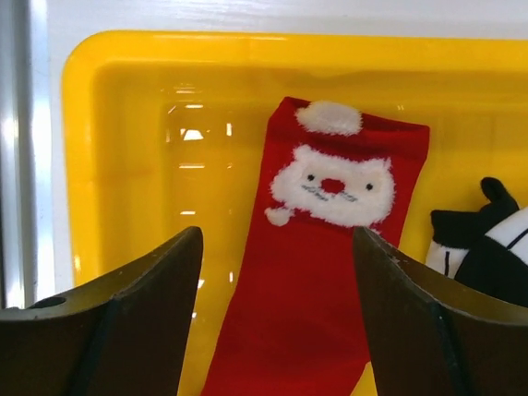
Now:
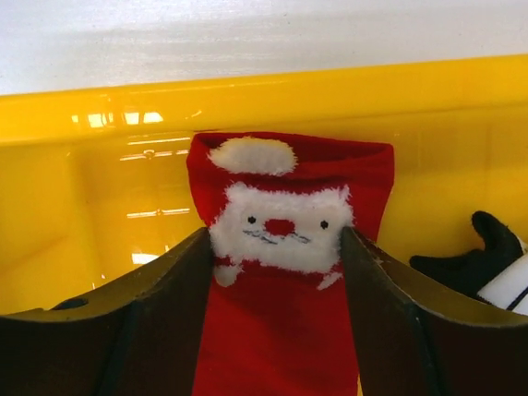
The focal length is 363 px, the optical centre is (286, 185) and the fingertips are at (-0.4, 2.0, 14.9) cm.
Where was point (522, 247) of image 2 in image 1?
[518, 205]
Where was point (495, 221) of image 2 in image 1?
[499, 184]
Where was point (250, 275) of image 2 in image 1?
[300, 221]
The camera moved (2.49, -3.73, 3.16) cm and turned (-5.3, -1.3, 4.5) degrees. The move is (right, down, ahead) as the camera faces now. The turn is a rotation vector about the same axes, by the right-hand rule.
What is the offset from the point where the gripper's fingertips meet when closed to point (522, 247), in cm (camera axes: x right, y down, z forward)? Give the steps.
Match in image 1: (518, 205)
Lens distortion: small
With the camera's turn undone = (518, 205) rotated by (5.3, 1.3, -4.5) degrees = (530, 153)
Parallax in y = 153 − 247 = -94 px
Pixels from centre = 153 − 185 = -32 px
Depth = (focal length × move down − pixels from centre × move ahead) ÷ parallax = (363 × (-3.73) − (-32) × 3.16) ÷ (-94) = (-1353.99 − (-101.12)) ÷ (-94) = -1252.87 ÷ (-94) = 13.3 cm
Right of the camera ≈ 8.8 cm
Down from the camera ≈ 2.3 cm
Offset = (right, down, depth) − fingertips = (8.8, 2.3, 13.3) − (-0.4, 2.0, 14.9) = (9.2, 0.3, -1.6) cm
Between the fingers? no
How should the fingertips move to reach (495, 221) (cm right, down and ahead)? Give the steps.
Match in image 1: (499, 184)
Lens distortion: small
With the camera's turn undone = (499, 184) rotated by (5.3, 1.3, -4.5) degrees = (510, 133)
Parallax in y = 133 − 221 = -88 px
Pixels from centre = 133 − 185 = -52 px
Depth = (focal length × move down − pixels from centre × move ahead) ÷ parallax = (363 × (-3.73) − (-52) × 3.16) ÷ (-88) = (-1353.99 − (-164.32)) ÷ (-88) = -1189.67 ÷ (-88) = 13.5 cm
Right of the camera = (x − centre x) × depth ÷ focal length = (495 − 286) × 13.5 ÷ 363 = 7.8 cm
Down from the camera = (y − centre y) × depth ÷ focal length = (221 − 185) × 13.5 ÷ 363 = 1.3 cm
Offset = (right, down, depth) − fingertips = (7.8, 1.3, 13.5) − (-0.4, 2.0, 14.9) = (8.2, -0.7, -1.4) cm
Between the fingers? no
